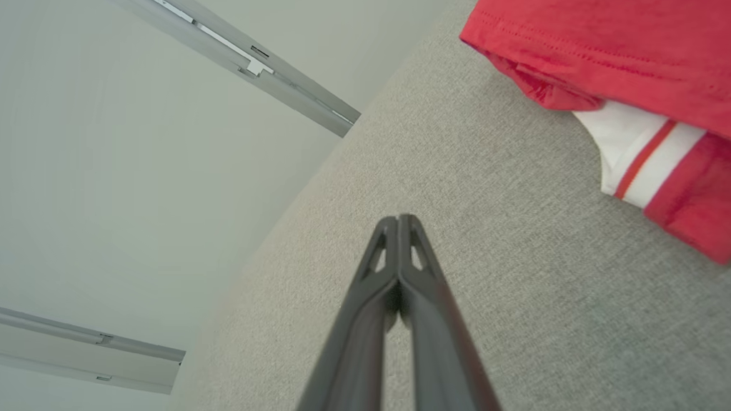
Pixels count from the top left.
In this picture, how far from the camera is the spot at pixel 133,160? 650 millimetres
Find the distance between the spot at pixel 113,73 and the camera. 569 millimetres
does the spot at pixel 510,400 exceed 60 millimetres in distance from the camera
True or false? True
How far is the spot at pixel 666,375 from where the picture was taken? 108 millimetres
